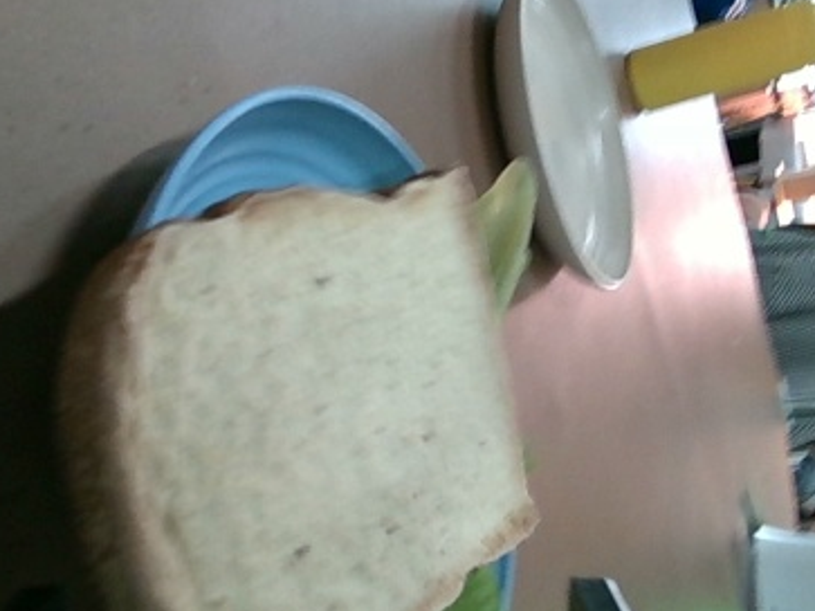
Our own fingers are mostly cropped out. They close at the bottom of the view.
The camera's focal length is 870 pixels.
Question: To aim the TCP right at the bread at <306, 445>, is that up or down in the image?
[1] down
[2] up
Answer: 2

Question: What is the forward (approach-axis) distance from the jaw tips to the plate at <261, 140>?
[1] 6.7 centimetres
[2] 4.4 centimetres
[3] 10.1 centimetres
[4] 15.4 centimetres
Answer: 3

Question: If the gripper were to line up with the plate at <261, 140>, would it shift left or right?
[1] left
[2] right
Answer: 1

